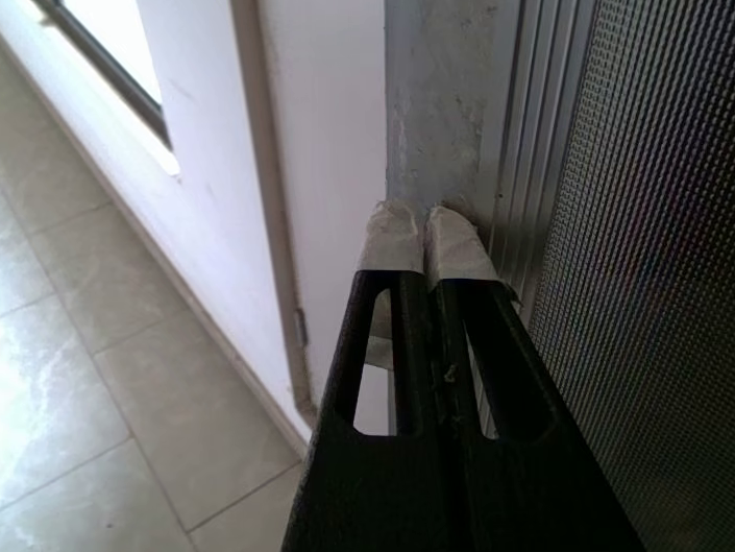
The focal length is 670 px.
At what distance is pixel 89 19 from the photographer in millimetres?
1854

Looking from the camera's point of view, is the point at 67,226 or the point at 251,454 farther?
the point at 67,226

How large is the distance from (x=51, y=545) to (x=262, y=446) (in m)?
0.482

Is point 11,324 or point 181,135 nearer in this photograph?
point 181,135

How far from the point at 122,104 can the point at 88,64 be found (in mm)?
277

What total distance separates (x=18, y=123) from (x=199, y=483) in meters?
1.855

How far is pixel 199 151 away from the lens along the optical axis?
1224 millimetres

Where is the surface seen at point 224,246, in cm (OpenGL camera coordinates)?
(-28.7, 5.9, -136.9)

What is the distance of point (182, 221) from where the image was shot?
1576 millimetres

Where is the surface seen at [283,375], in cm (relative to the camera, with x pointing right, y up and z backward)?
(-17.6, -20.6, -142.7)

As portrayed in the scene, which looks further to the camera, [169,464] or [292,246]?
[169,464]

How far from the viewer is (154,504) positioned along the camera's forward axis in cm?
149.9

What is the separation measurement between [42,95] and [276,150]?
223.4 cm

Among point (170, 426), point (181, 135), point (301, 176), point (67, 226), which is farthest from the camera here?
point (67, 226)

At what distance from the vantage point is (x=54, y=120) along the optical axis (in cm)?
264.9

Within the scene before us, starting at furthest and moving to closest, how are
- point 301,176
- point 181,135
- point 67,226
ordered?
point 67,226 → point 181,135 → point 301,176

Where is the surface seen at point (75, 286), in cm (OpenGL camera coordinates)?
(-85.8, -3.0, -199.3)

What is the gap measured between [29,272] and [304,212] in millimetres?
1392

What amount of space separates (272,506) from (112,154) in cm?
111.8

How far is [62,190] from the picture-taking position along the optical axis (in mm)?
2327

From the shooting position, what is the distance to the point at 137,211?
6.533 ft

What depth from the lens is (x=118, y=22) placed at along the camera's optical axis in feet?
5.259

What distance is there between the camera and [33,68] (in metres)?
2.614
